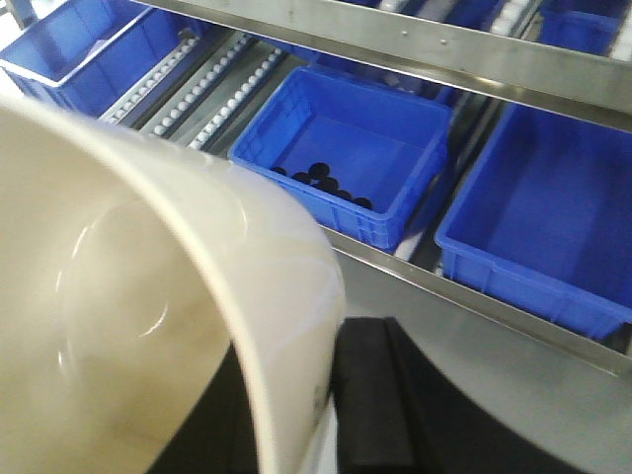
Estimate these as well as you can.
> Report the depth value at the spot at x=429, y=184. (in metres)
1.059 metres
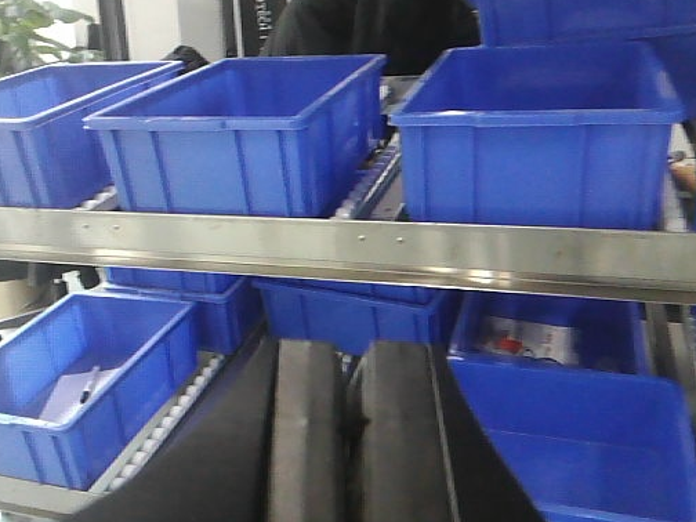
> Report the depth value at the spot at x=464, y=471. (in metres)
0.084 metres
